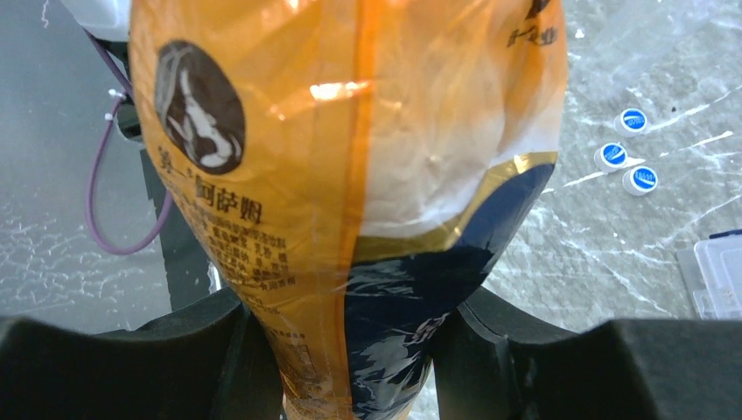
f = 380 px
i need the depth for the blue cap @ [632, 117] around 0.433 m
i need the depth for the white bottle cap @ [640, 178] around 0.414 m
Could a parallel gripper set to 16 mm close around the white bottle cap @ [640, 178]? no
